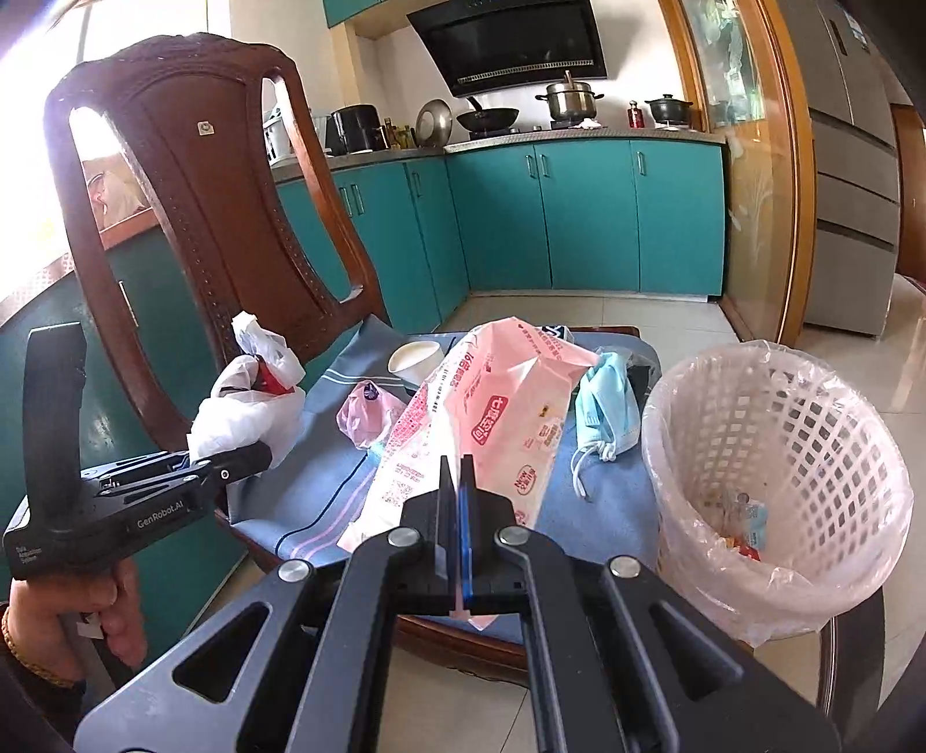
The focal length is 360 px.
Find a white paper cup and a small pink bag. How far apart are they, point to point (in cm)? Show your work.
White paper cup: pixel (414, 357), depth ≈ 32.6 cm
Small pink bag: pixel (368, 415), depth ≈ 32.6 cm
Difference across the image ≈ 7.0 cm
Depth difference = 32.6 - 32.6 = 0.0 cm
Straight-line distance = √(difference across the image² + depth difference²) = √(7.0² + 0.0²) = 7.0 cm
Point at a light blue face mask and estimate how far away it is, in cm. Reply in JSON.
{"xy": [608, 406], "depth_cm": 26.7}
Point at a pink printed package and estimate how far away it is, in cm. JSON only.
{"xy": [481, 417], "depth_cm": 13.0}
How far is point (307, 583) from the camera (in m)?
0.061
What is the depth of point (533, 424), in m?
0.135
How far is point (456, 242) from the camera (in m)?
1.611
